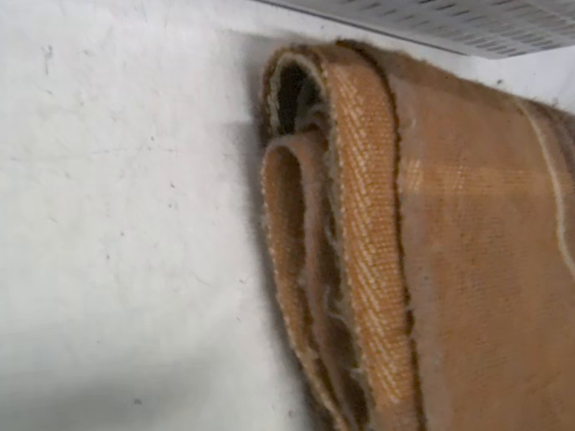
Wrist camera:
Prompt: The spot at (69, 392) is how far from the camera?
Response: Around 9.5 cm.

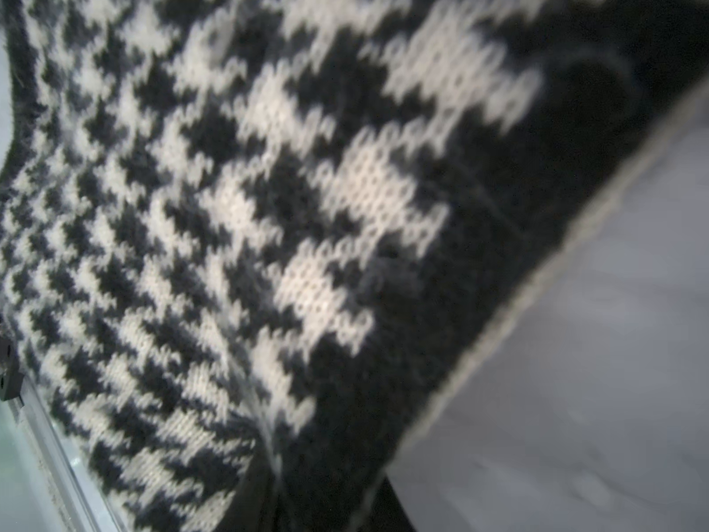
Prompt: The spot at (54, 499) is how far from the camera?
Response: Around 19.4 cm.

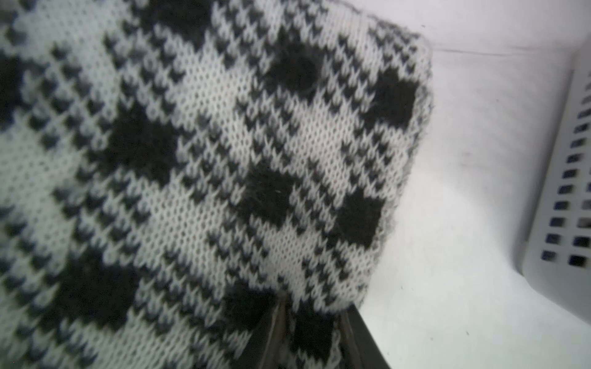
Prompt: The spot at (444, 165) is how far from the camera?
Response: Around 13.4 cm.

